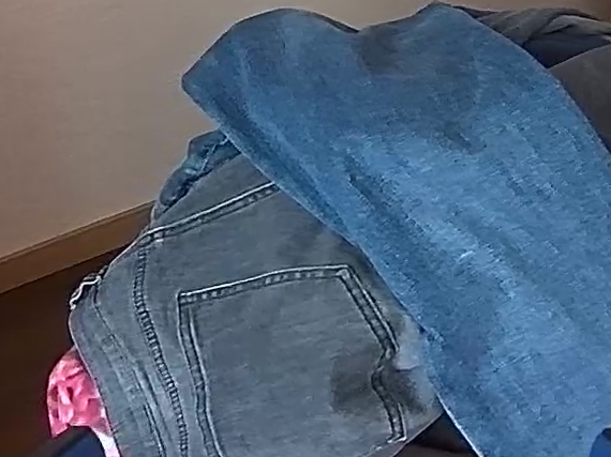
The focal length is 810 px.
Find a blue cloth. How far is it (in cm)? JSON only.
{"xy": [420, 136], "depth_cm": 44.2}
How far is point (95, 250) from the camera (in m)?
1.626
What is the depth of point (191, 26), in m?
1.457
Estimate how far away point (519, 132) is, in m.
0.434
